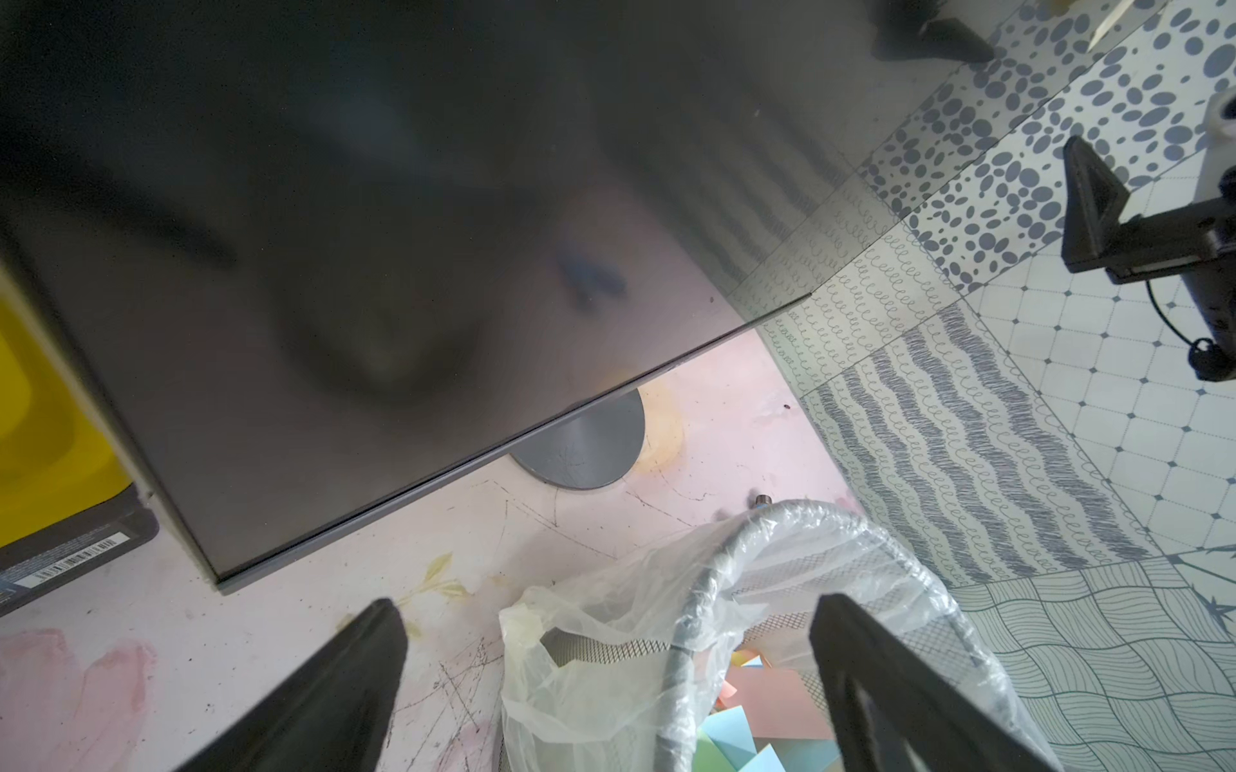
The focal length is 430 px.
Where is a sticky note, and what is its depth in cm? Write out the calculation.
Location: (783, 714)
Edges: (778, 738), (779, 668)
Apparent span = √((779 - 778)² + (738 - 668)²) = 70 px
Real span ≈ 4.6 cm
Distance from the camera = focal length · real span / apparent span = 430 · 4.6 / 70 = 28.3 cm
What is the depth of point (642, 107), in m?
0.084
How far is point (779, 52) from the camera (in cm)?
9.8
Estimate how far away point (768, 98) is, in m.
0.111
